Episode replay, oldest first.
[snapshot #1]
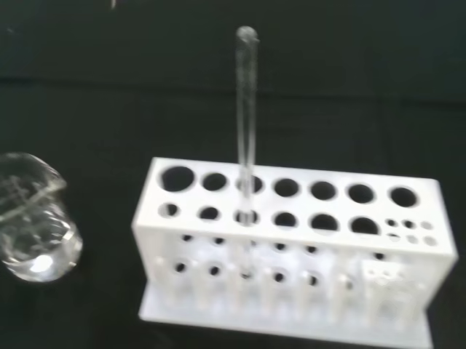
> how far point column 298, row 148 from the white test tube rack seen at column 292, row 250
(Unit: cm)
About 13.9 centimetres, straight-line.
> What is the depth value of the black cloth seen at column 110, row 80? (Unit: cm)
I'd say 58.7 centimetres.
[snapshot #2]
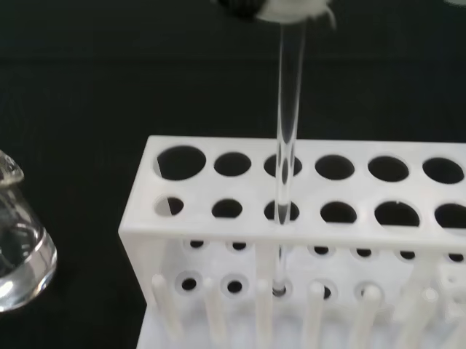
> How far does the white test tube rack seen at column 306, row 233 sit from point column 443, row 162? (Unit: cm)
Looks like 9.7 centimetres.
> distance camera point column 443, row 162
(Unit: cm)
The depth is 25.3 centimetres.
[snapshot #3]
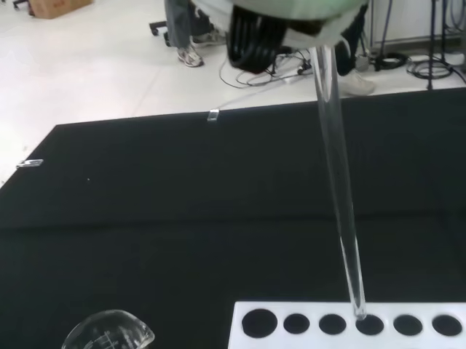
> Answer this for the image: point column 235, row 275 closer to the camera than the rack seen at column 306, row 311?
no
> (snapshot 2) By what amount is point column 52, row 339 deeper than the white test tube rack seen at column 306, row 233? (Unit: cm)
6.2 centimetres farther.
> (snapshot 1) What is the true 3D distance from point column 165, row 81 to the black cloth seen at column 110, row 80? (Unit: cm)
Roughly 7.3 centimetres.
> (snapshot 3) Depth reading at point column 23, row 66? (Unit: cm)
Estimated at 360.3 centimetres.
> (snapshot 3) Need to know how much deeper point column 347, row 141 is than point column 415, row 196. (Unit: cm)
That's about 13.2 centimetres.
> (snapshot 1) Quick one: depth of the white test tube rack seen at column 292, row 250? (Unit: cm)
Depth: 40.4 centimetres.
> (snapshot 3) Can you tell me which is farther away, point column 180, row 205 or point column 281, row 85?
Point column 281, row 85.
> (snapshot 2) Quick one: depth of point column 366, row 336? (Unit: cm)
The depth is 24.4 centimetres.
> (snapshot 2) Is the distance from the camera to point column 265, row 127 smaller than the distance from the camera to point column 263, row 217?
no
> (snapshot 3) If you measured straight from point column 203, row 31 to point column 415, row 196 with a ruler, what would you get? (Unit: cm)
Approximately 290.1 centimetres.
